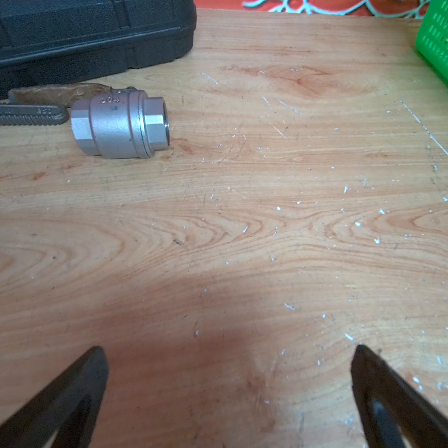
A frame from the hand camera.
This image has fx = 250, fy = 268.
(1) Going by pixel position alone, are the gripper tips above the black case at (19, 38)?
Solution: no
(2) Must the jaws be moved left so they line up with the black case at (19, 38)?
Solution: yes
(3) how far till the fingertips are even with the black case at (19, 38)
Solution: 17.8 centimeters
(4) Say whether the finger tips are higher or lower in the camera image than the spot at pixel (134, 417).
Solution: higher
